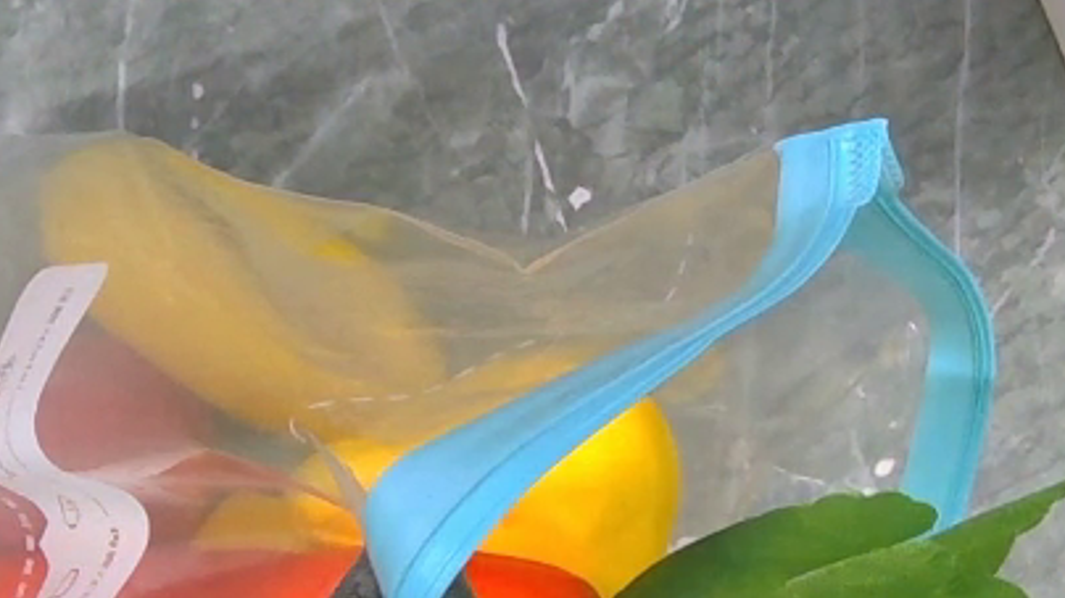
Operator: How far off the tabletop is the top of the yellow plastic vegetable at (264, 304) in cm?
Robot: 3.0cm.
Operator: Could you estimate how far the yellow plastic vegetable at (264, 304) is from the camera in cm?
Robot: 34.0cm.
